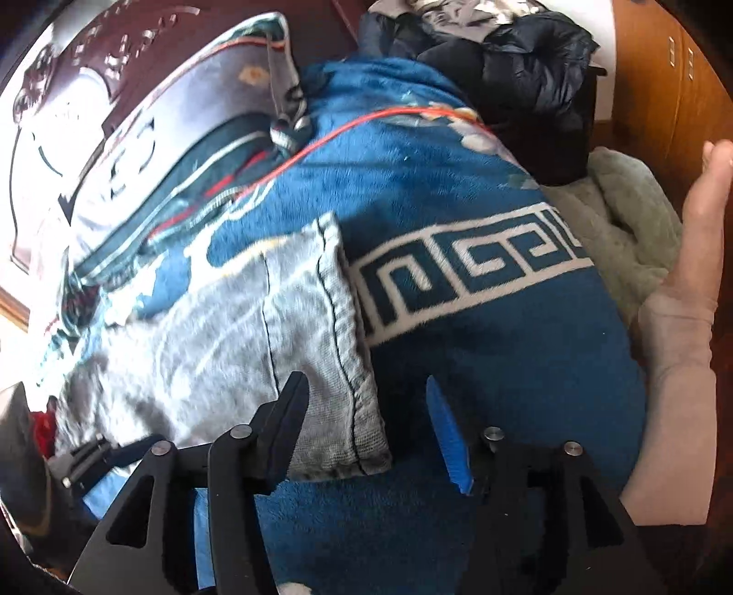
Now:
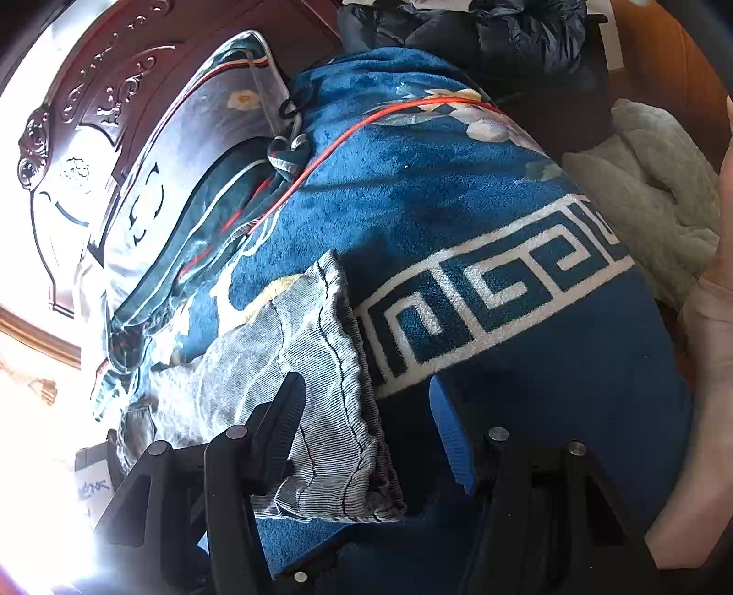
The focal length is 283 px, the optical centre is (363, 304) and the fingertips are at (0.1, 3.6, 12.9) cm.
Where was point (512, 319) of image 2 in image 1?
[491, 286]
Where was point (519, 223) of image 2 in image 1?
[500, 216]
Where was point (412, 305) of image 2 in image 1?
[405, 265]
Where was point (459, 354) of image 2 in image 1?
[446, 308]
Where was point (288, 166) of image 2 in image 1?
[289, 142]
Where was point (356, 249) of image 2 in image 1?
[352, 218]
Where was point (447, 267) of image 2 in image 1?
[438, 239]
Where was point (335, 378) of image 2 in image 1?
[325, 322]
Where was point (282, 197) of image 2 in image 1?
[277, 170]
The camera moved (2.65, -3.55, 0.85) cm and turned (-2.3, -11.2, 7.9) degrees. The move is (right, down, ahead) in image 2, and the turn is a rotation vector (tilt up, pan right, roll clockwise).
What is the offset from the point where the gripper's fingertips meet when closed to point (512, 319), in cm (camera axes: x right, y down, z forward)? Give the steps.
Same point in image 1: (491, 286)
Lens distortion: large, but it mostly cancels out here
Corrected for the turn = (491, 286) rotated by (2.3, 11.2, -7.9) degrees = (561, 248)
Disparity in y = 248 - 319 = -71 px
Pixels from centre = 248 - 304 = -56 px
Depth = (focal length × move down - pixels from centre × move ahead) / disparity = (283 × (-3.55) - (-56) × 0.85) / (-71) = (-1004.65 - (-47.6)) / (-71) = -957.05 / (-71) = 13.5 cm
Right of the camera ≈ 8.0 cm
Down from the camera ≈ 0.8 cm
From the fingertips = (right, down, depth) - fingertips = (8.0, 0.8, 13.5) - (0.1, 3.6, 12.9) = (7.9, -2.8, 0.6) cm
Is that point where the fingertips would close? no
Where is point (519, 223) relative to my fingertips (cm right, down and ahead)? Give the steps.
Same point in image 1: (500, 216)
Lens distortion: too large to triangulate
Estimated depth ≈ 14.1 cm
Right of the camera ≈ 9.1 cm
Down from the camera ≈ -4.7 cm
From the fingertips = (right, down, depth) - fingertips = (9.1, -4.7, 14.1) - (0.1, 3.6, 12.9) = (9.0, -8.3, 1.2) cm
Is that point where the fingertips would close? no
